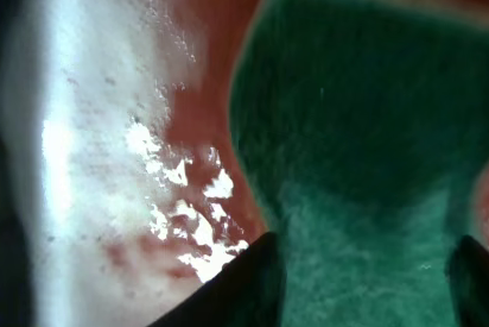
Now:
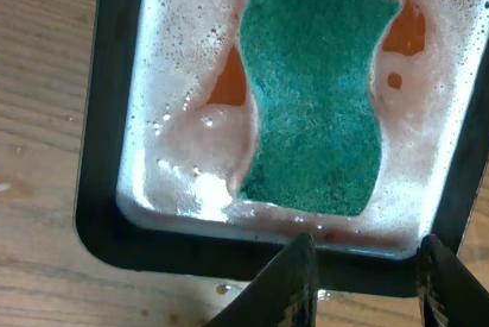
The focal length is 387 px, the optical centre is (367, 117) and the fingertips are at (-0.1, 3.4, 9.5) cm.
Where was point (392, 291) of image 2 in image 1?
out of view
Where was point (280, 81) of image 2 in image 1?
[311, 202]
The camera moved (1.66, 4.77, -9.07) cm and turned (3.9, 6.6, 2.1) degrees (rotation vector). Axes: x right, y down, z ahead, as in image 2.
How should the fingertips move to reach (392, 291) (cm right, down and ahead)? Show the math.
Same point in image 1: out of view, so can't triangulate
Depth ~ 21.3 cm
Right of the camera = (x - centre x) * depth / focal length = (392 - 367) * 21.3 / 387 = 1.4 cm
Down from the camera = (y - centre y) * depth / focal length = (291 - 117) * 21.3 / 387 = 9.6 cm
From the fingertips = (right, down, depth) - fingertips = (1.4, 9.6, 21.3) - (-0.1, 3.4, 9.5) = (1.5, 6.2, 11.8) cm
Between the fingers? no
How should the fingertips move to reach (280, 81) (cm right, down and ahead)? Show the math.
Same point in image 1: (311, 202)
Lens distortion: small
Without the rotation = (311, 202) rotated by (-3.9, -6.6, -2.1) degrees = (267, 235)
Parallax in y = 235 - 81 = 154 px
Pixels from centre = 235 - 117 = 118 px
Depth = (focal length * move down - pixels from centre * move ahead) / parallax = (387 * 4.77 - 118 * (-9.07)) / 154 = (1845.99 - (-1070.26)) / 154 = 2916.25 / 154 = 18.9 cm
Right of the camera = (x - centre x) * depth / focal length = (280 - 367) * 18.9 / 387 = -4.2 cm
Down from the camera = (y - centre y) * depth / focal length = (81 - 117) * 18.9 / 387 = -1.8 cm
From the fingertips = (right, down, depth) - fingertips = (-4.2, -1.8, 18.9) - (-0.1, 3.4, 9.5) = (-4.1, -5.2, 9.4) cm
Between the fingers? no
